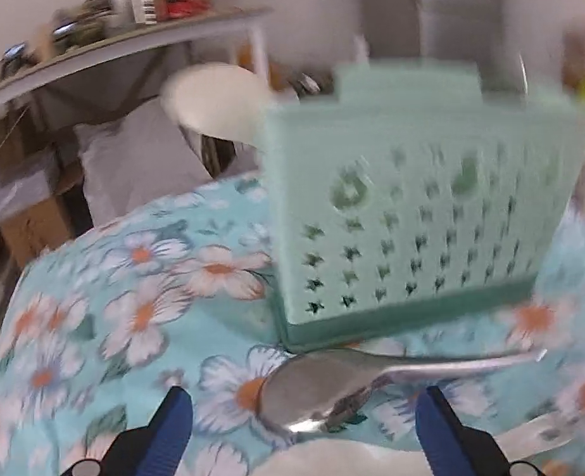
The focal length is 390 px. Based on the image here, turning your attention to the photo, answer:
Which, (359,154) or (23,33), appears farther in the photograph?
(23,33)

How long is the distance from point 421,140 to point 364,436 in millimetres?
140

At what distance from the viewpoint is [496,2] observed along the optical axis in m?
1.715

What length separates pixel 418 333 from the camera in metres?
0.224

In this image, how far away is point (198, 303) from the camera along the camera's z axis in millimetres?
246

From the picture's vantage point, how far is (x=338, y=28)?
215.3 cm

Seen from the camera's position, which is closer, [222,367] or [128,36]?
[222,367]

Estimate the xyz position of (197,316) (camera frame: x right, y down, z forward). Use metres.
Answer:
(-0.060, 0.048, 0.236)

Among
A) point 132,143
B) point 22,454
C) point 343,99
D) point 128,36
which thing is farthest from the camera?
point 132,143

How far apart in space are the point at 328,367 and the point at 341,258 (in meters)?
0.053

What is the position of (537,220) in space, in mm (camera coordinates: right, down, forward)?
(142, -15, 196)

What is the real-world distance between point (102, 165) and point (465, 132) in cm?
137.8

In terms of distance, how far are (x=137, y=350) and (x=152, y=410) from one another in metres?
0.048

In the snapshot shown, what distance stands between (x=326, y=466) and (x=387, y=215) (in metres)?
0.120

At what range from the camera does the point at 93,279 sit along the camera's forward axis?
0.294 metres

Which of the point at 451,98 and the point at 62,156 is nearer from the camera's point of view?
the point at 451,98

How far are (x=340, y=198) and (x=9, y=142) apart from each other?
71.72 inches

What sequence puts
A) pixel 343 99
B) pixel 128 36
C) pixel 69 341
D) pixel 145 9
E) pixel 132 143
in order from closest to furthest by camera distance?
pixel 343 99, pixel 69 341, pixel 128 36, pixel 145 9, pixel 132 143

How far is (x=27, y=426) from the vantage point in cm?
18.2

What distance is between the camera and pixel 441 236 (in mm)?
189

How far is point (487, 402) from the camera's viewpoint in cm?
18.0

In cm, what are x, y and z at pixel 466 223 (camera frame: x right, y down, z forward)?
(8.9, -1.0, 18.6)

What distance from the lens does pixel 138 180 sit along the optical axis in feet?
4.712
